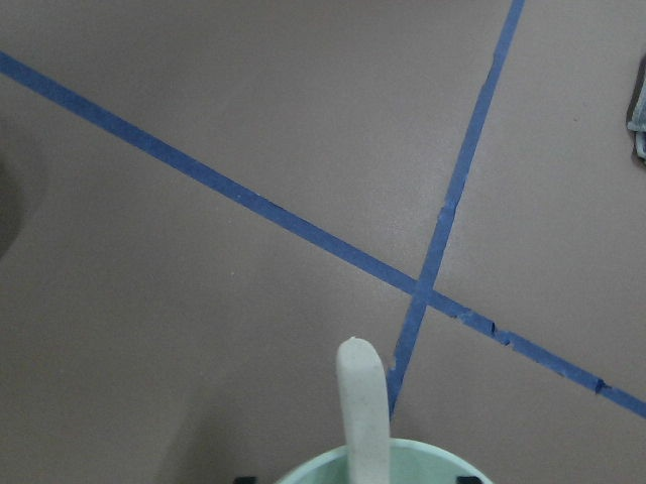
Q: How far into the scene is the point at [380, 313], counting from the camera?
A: 24.9cm
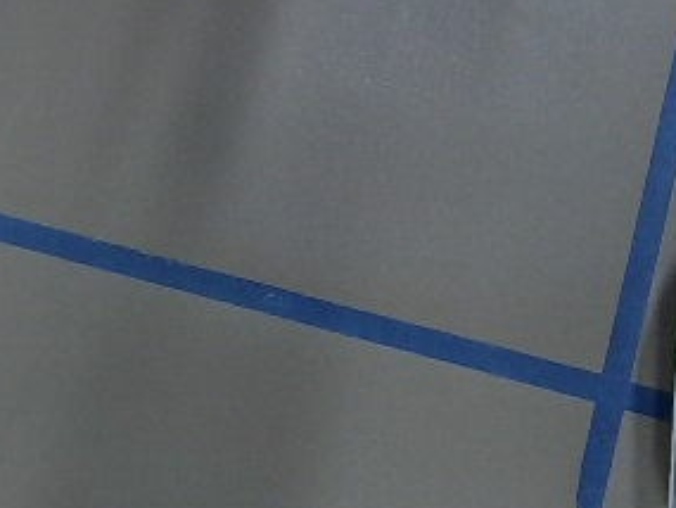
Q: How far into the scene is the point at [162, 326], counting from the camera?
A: 38.5cm
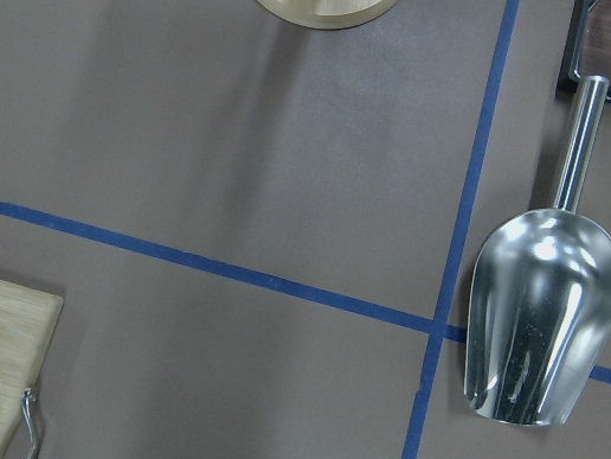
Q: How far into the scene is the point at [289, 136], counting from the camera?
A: 41.0cm
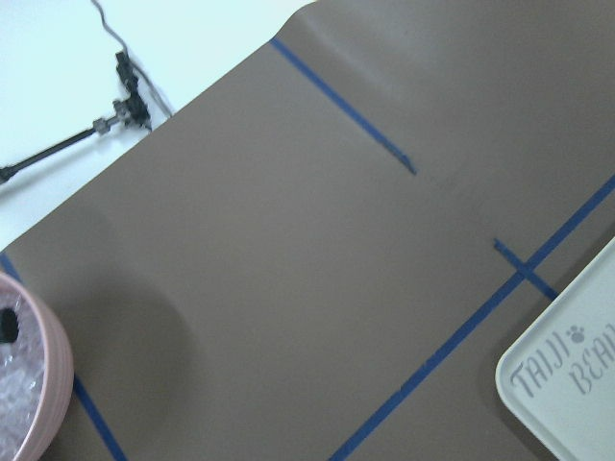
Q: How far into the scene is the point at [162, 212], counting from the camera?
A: 50.7cm
